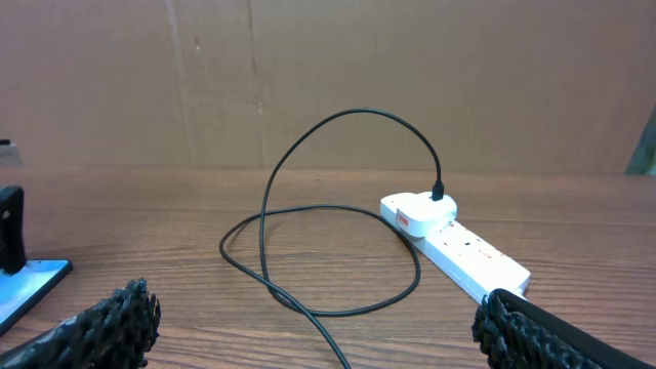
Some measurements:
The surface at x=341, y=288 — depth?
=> 0.356 m.
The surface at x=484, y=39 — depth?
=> 0.529 m.
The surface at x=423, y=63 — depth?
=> 0.552 m.
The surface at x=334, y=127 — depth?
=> 0.612 m.
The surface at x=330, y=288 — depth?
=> 0.356 m.
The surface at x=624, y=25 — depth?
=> 0.503 m.
